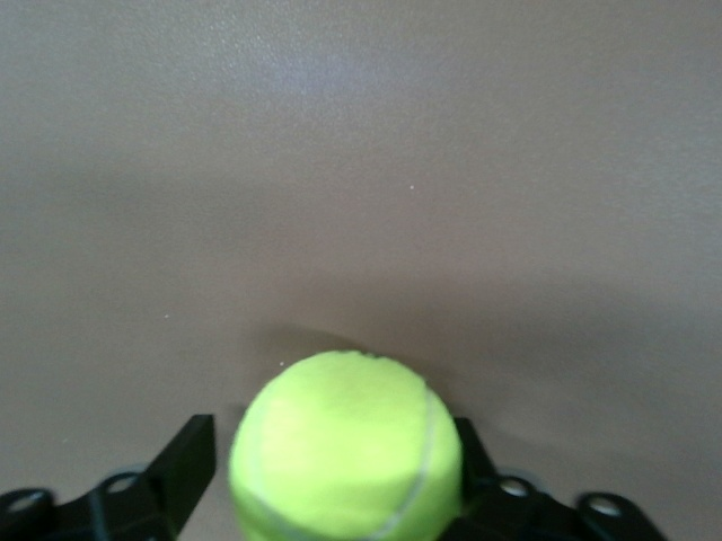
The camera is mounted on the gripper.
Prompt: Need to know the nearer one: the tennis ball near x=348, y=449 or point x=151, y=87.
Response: That would be the tennis ball near x=348, y=449.

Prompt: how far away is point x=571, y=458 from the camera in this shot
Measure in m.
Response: I'd estimate 0.150 meters.

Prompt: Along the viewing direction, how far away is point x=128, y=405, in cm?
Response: 16.3 centimeters, roughly.

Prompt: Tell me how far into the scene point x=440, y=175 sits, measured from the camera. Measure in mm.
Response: Estimated at 139 millimeters.

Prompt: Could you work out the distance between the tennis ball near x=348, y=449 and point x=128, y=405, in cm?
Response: The distance is about 9.7 centimeters.

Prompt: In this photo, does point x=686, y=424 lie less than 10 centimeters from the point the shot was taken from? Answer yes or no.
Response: No

